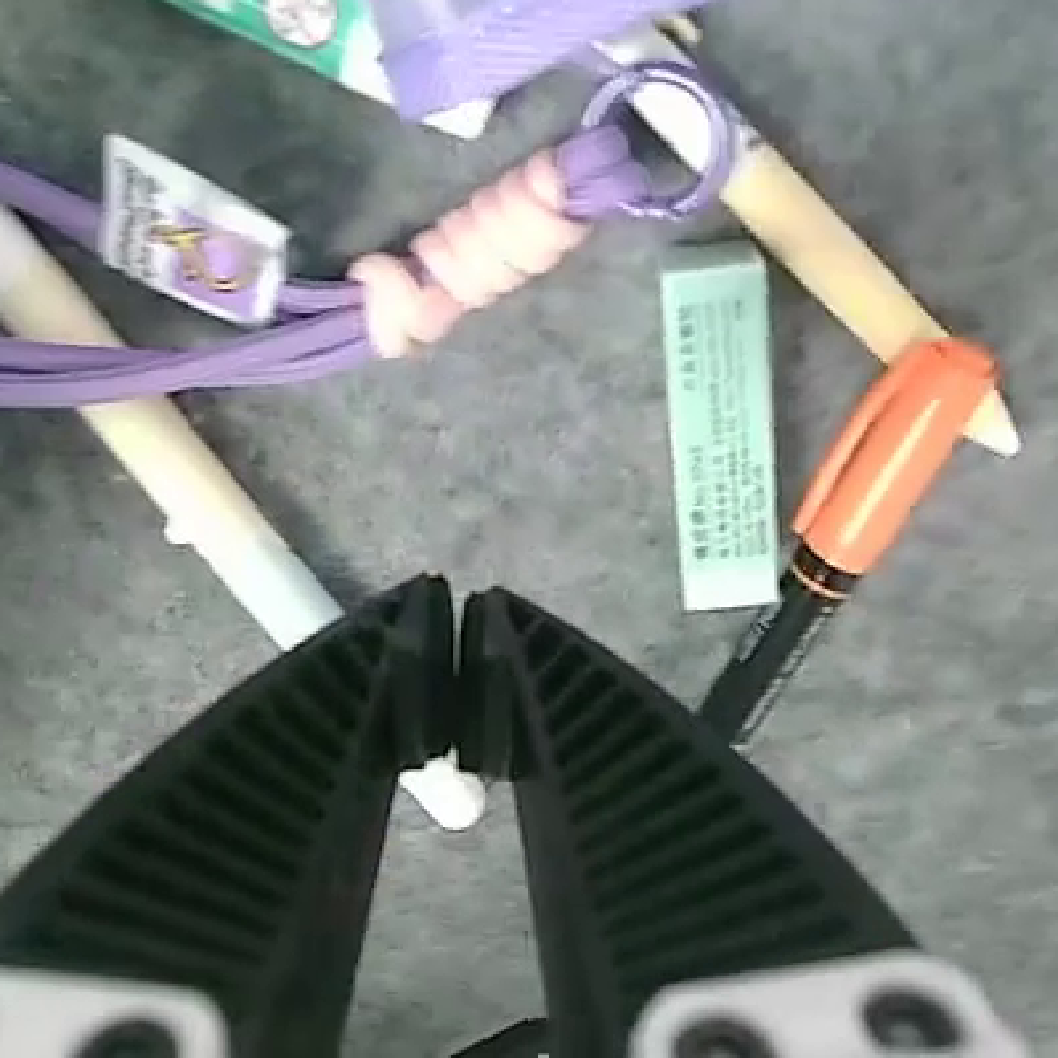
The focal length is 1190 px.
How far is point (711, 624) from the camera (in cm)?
22.1
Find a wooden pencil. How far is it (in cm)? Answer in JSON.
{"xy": [820, 263], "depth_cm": 18.8}
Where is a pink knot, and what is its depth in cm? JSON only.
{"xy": [478, 250], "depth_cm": 18.3}
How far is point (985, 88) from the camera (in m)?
0.188
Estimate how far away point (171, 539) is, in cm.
21.5
